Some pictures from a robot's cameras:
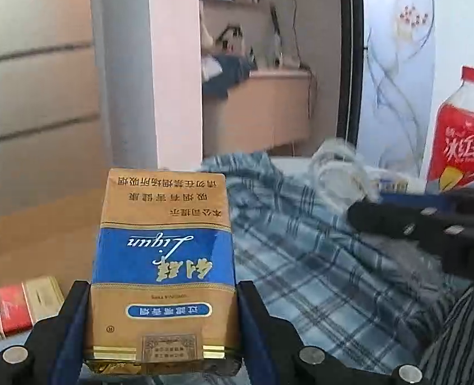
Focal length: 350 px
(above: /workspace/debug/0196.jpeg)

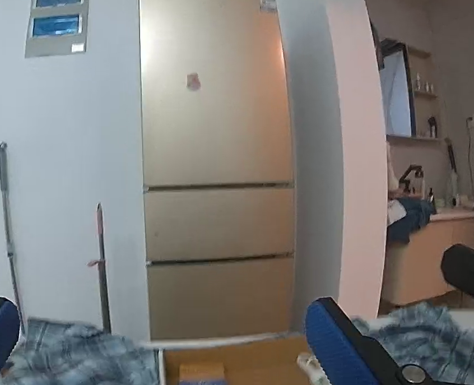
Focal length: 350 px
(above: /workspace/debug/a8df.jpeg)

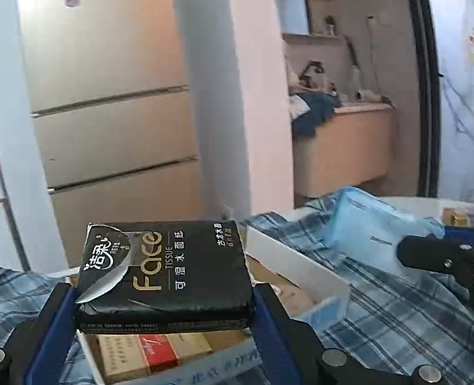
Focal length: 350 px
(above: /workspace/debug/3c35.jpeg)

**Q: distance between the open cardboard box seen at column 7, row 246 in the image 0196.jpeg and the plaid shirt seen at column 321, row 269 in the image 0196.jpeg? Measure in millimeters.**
336 mm

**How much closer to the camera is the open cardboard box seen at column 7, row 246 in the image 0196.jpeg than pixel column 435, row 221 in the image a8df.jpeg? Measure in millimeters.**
1163 mm

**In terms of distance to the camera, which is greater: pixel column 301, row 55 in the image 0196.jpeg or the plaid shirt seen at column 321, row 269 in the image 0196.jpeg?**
pixel column 301, row 55 in the image 0196.jpeg

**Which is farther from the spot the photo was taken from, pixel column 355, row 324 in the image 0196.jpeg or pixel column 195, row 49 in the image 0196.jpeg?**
pixel column 195, row 49 in the image 0196.jpeg

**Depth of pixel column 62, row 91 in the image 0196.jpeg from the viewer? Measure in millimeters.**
960 mm

